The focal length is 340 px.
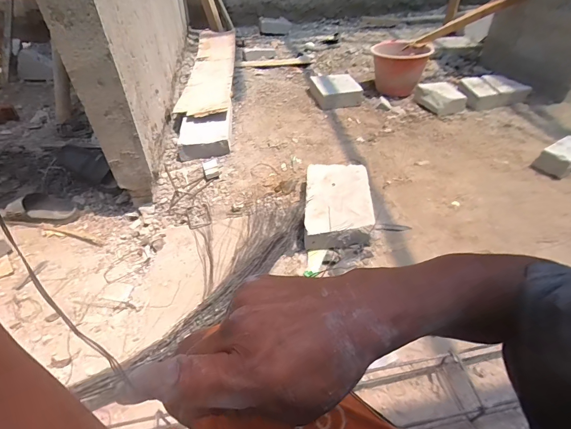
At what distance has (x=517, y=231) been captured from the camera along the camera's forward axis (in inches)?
37.48

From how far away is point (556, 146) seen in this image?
1204 millimetres

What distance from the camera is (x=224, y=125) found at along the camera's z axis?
1390mm

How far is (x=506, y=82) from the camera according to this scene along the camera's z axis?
5.441ft

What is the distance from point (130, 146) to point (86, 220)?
0.324 metres

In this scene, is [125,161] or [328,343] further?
[125,161]

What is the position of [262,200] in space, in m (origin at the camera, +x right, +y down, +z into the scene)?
(-0.079, -0.046, 1.150)

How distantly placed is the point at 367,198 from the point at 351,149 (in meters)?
0.352

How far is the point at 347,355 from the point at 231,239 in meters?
0.854

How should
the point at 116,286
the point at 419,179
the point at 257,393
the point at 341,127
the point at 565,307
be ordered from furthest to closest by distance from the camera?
the point at 341,127, the point at 419,179, the point at 116,286, the point at 565,307, the point at 257,393

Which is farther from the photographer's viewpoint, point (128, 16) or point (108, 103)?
point (128, 16)

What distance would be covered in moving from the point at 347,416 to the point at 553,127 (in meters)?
1.533

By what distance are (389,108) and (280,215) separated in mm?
823

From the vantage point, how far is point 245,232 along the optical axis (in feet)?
3.416

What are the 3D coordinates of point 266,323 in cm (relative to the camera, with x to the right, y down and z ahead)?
(-1.0, 5.8, 18.1)

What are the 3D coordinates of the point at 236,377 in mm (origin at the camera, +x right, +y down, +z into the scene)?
(-24, 78, 164)

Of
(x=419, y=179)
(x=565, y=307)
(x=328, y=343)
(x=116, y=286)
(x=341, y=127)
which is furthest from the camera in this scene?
(x=341, y=127)

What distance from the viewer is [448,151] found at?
1.277 meters

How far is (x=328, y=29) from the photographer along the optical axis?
239.0 centimetres

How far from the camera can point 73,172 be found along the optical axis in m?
1.191

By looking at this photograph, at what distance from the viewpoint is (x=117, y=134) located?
0.939 metres

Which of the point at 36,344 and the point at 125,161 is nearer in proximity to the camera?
the point at 36,344

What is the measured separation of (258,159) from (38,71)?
139.2 centimetres
